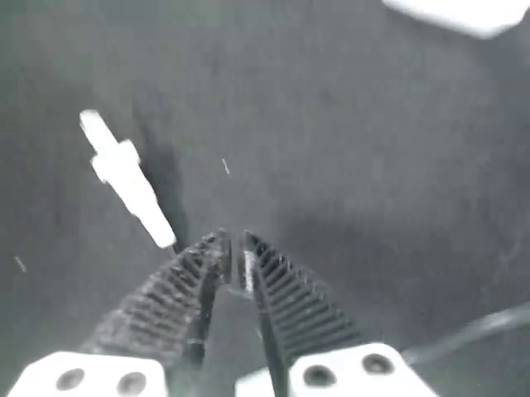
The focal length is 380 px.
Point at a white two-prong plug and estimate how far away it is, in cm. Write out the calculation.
Pixel: (122, 169)
Opposite edges: (90, 109), (158, 246)
Apparent size = √((158 − 90)² + (246 − 109)²) = 153 px
True size ≈ 6.2 cm
Distance = focal length × true size ÷ apparent size = 380 × 6.2 ÷ 153 = 15.4 cm
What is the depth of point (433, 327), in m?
0.162
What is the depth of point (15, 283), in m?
0.158
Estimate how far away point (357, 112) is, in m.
0.153
